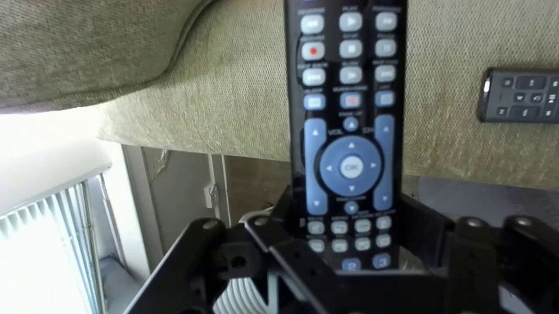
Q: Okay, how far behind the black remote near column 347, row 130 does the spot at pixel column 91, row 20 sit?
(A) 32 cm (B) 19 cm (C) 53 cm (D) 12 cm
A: B
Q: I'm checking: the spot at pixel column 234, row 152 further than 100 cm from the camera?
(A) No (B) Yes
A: A
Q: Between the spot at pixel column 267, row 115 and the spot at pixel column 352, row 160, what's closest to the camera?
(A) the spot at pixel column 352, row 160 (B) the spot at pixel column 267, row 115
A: A
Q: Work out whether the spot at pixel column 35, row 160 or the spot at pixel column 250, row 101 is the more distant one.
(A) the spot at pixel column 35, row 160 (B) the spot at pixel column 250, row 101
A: A
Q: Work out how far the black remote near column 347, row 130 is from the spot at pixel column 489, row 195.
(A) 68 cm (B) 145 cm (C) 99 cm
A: A
